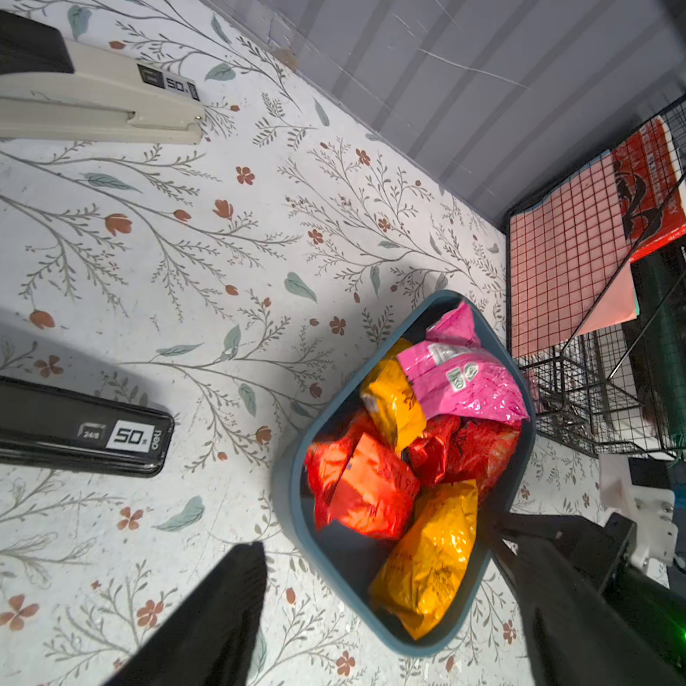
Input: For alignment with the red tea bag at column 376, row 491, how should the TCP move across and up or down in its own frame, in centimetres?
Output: 0.6 cm left, then 12.2 cm down
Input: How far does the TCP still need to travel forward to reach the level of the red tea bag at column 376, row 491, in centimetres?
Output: around 13.6 cm
